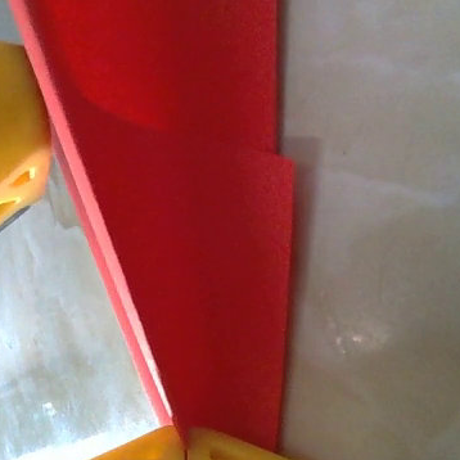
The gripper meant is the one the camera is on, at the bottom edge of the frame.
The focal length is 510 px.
Input: Is the gripper's aim off the red paper near (189, 206) by no more than 2 centimeters?
Options: No | Yes
Output: No
Input: the depth at the red paper near (189, 206)?
Options: 14.5 centimeters | 7.7 centimeters
Output: 7.7 centimeters
